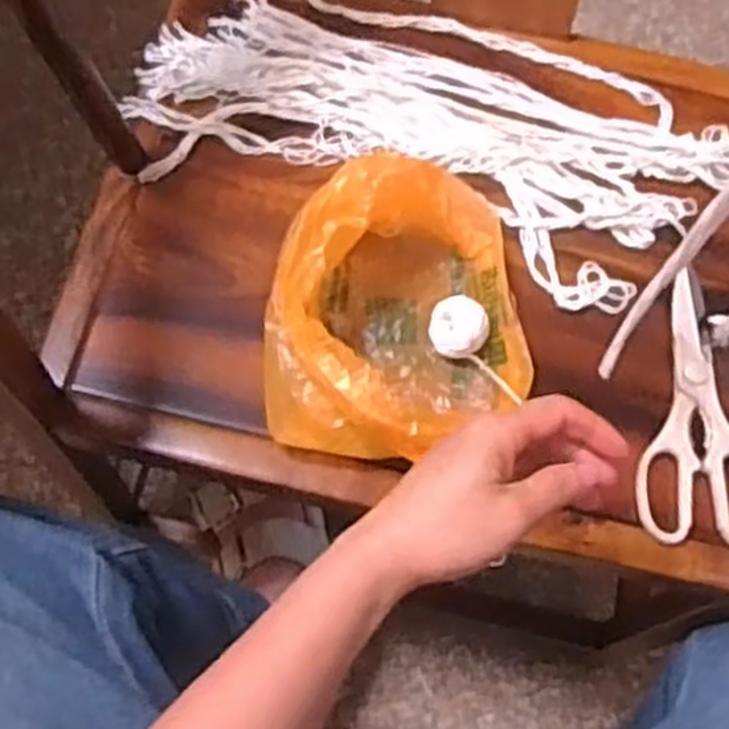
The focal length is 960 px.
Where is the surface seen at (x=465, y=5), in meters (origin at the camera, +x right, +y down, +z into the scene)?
(0.080, -0.284, 0.780)

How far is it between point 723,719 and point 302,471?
0.30m

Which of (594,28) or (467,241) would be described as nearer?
(467,241)

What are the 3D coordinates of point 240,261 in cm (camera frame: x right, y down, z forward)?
(-9.0, -7.4, 70.4)

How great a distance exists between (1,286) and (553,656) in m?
0.81

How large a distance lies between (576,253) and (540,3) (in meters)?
0.20

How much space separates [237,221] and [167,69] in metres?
0.14

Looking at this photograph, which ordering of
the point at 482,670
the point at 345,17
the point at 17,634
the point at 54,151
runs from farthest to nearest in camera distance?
1. the point at 54,151
2. the point at 482,670
3. the point at 345,17
4. the point at 17,634

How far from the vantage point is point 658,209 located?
2.376ft

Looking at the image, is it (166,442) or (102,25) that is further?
(102,25)

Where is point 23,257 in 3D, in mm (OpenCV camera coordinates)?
(-435, -136, 1241)

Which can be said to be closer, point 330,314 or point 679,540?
point 679,540

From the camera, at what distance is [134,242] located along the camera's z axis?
71.3 cm

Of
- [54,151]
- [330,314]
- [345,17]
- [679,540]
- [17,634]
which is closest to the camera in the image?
[17,634]

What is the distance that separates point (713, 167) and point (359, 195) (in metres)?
0.29

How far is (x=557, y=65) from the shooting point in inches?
30.74

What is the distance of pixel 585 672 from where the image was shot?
1024mm

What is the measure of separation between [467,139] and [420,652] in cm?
56.6

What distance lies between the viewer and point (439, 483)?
1.406 ft

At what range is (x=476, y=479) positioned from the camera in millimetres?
427

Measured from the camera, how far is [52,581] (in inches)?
20.40

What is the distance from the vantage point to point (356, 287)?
0.69 metres

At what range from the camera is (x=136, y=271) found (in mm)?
706
